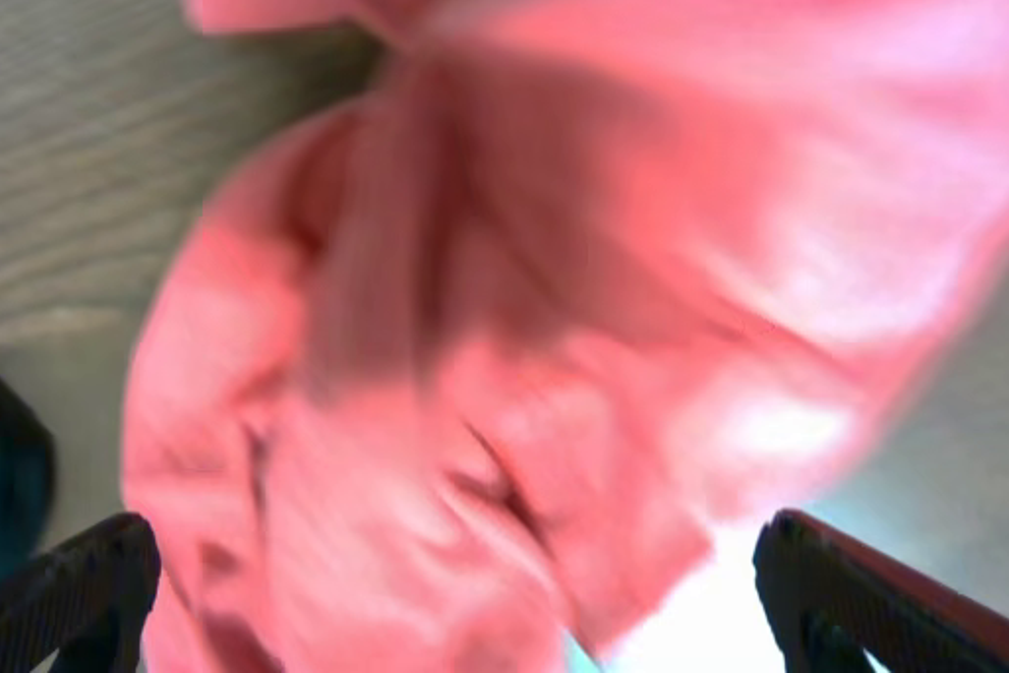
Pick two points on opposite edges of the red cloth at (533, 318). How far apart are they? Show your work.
Physical size ≈ 28.2 cm
Edges: (150, 318), (968, 318)
Apparent size = 968 - 150 = 818 px
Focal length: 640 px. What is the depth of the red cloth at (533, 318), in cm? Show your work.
Depth = focal length * physical size / apparent size = 640 * 28.2 / 818 = 22.1 cm
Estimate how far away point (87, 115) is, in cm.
23.7
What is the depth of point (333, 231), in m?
0.23
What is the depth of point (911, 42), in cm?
20.1
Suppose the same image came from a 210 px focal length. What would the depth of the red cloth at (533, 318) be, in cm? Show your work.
Depth = focal length * physical size / apparent size = 210 * 28.2 / 818 = 7.2 cm
